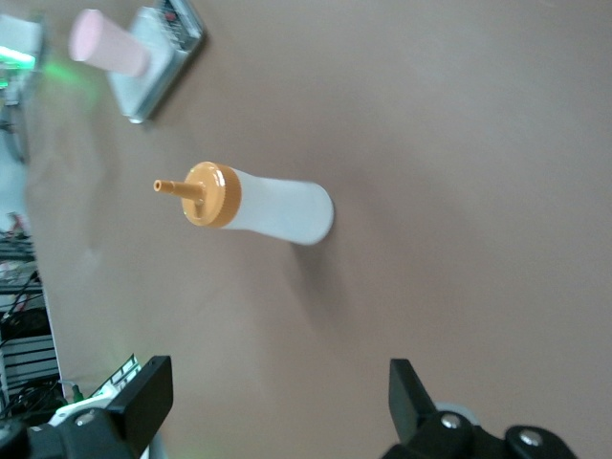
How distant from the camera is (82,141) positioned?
0.78 metres

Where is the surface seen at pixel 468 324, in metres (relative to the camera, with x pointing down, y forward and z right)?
(0.081, 0.319, 0.138)

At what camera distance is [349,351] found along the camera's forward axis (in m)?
0.38

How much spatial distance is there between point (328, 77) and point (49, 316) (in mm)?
779

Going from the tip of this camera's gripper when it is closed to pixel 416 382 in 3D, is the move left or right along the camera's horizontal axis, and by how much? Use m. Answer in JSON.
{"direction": "right", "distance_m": 0.048}

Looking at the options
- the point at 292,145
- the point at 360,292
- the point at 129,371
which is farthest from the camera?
the point at 129,371

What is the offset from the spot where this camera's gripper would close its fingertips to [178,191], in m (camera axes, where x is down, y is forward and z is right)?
(-0.090, 0.119, -0.089)

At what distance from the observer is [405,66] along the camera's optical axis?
37.4 centimetres

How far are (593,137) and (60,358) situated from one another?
3.033ft

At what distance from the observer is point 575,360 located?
0.27 m

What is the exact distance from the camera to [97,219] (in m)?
0.71

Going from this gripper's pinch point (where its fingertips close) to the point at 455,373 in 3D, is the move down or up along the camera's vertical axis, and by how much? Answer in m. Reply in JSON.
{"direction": "down", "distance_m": 0.064}

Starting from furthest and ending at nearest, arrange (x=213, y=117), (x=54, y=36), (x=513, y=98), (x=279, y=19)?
(x=54, y=36), (x=213, y=117), (x=279, y=19), (x=513, y=98)

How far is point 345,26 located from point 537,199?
0.928 feet

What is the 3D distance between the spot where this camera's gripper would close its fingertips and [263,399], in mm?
311

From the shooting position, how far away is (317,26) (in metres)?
0.45

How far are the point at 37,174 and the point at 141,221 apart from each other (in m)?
0.49

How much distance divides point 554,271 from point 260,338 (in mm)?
315

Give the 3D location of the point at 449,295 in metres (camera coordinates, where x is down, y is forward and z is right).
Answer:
(0.058, 0.330, 0.126)

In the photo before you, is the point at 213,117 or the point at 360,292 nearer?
the point at 360,292

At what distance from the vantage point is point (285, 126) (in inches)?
18.10

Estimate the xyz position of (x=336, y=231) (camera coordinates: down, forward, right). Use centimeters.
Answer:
(0.1, 40.4, 3.0)

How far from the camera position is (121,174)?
2.214ft

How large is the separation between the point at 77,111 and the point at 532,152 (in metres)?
0.87

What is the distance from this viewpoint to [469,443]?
0.10 m

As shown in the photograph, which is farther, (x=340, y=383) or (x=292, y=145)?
(x=292, y=145)

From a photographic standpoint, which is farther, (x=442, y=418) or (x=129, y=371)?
(x=129, y=371)
